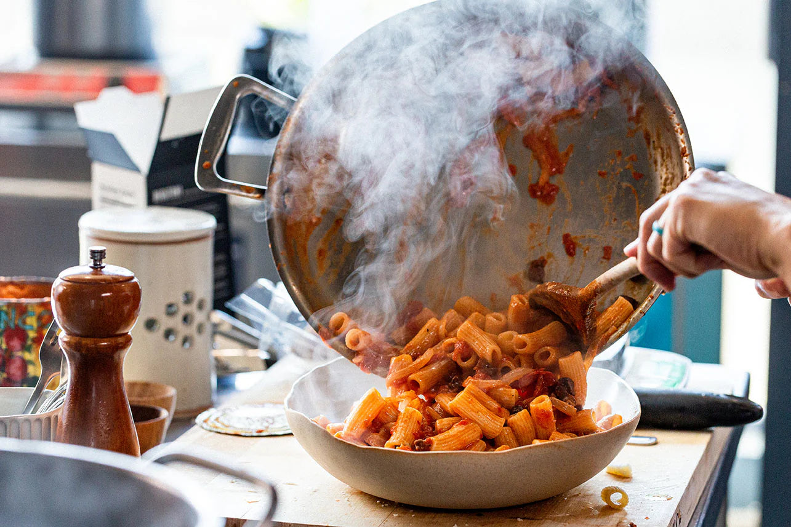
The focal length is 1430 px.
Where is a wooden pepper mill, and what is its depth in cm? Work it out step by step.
Position in the image: (96, 352)
Edges: (93, 246), (100, 447)
Size in pixels = √((100 - 93)² + (447 - 246)²) = 201 px
Real size ≈ 15.5 cm
Distance = focal length × real size / size in pixels = 1430 × 15.5 / 201 = 110.3 cm
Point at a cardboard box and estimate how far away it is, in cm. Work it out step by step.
Position in the image: (153, 158)
Edges: (104, 89), (232, 294)
Size in pixels = √((232 - 104)² + (294 - 89)²) = 242 px
Real size ≈ 25.7 cm
Distance = focal length × real size / size in pixels = 1430 × 25.7 / 242 = 151.9 cm
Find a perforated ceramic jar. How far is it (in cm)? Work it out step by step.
Position in the image: (164, 294)
Edges: (142, 208), (196, 414)
Size in pixels = √((196 - 142)² + (414 - 208)²) = 213 px
Real size ≈ 20.4 cm
Distance = focal length × real size / size in pixels = 1430 × 20.4 / 213 = 137.0 cm
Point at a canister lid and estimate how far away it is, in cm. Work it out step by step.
Position in the image: (147, 224)
Edges: (77, 224), (215, 225)
Size in pixels = √((215 - 77)² + (225 - 224)²) = 138 px
Real size ≈ 13.2 cm
Distance = focal length × real size / size in pixels = 1430 × 13.2 / 138 = 136.8 cm
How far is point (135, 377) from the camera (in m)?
1.367
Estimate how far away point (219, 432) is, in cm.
134.2
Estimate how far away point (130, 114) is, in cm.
148.6
